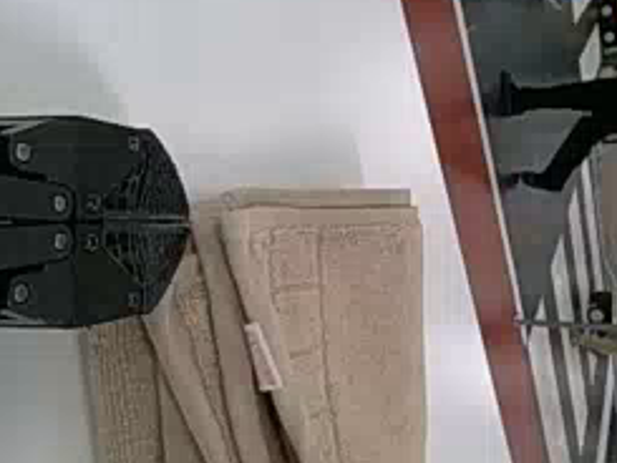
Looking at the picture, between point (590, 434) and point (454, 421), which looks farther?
point (590, 434)

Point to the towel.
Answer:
[341, 338]

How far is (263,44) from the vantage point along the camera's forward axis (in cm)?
29.3

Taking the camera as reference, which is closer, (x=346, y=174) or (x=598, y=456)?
(x=346, y=174)

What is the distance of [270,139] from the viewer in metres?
0.298

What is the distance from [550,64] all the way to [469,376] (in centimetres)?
483.8

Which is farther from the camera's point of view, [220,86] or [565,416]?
[565,416]

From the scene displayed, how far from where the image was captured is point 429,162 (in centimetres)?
45.1

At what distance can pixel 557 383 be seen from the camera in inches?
173.75

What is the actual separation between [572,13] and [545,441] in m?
4.554

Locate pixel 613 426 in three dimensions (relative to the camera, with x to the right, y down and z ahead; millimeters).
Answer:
(4131, 2660, 6991)

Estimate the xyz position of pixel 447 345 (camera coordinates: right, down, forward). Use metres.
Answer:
(0.123, 0.101, 0.472)

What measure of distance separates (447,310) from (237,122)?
0.281 meters

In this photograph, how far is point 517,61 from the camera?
3712 mm

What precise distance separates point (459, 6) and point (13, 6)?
2966 mm

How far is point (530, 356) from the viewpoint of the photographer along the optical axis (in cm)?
375.0

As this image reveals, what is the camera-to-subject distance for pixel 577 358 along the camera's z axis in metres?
5.197

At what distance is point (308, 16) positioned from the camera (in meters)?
0.322
